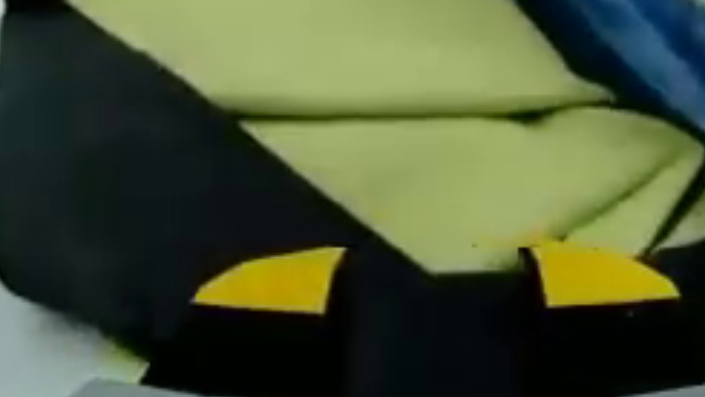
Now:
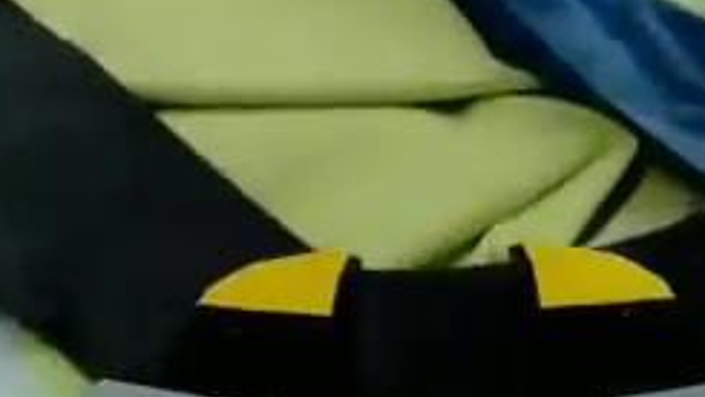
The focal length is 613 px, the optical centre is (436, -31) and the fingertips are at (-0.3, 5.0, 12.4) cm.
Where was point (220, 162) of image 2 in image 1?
[307, 172]
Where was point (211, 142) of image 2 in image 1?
[298, 152]
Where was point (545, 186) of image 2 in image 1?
[615, 194]
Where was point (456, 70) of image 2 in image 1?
[531, 83]
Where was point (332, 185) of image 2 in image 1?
[419, 194]
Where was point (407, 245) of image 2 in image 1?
[485, 252]
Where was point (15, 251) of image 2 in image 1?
[91, 260]
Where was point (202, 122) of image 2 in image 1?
[288, 132]
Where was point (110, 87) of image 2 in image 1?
[189, 97]
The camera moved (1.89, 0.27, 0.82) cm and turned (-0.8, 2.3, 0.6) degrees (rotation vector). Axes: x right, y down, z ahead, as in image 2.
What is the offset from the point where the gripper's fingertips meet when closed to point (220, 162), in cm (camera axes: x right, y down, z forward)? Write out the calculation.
Match in image 1: (307, 172)
Lens distortion: too large to triangulate
Estimated depth ≈ 17.4 cm
Right of the camera ≈ -6.7 cm
Down from the camera ≈ 6.0 cm
From the fingertips = (right, down, depth) − fingertips = (-6.7, 6.0, 17.4) − (-0.3, 5.0, 12.4) = (-6.4, 1.0, 5.0) cm
Between the fingers? no
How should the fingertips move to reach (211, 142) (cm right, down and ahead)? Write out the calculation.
Match in image 1: (298, 152)
Lens distortion: too large to triangulate
Estimated depth ≈ 18.2 cm
Right of the camera ≈ -7.2 cm
Down from the camera ≈ 5.6 cm
From the fingertips = (right, down, depth) − fingertips = (-7.2, 5.6, 18.2) − (-0.3, 5.0, 12.4) = (-6.9, 0.6, 5.8) cm
Between the fingers? no
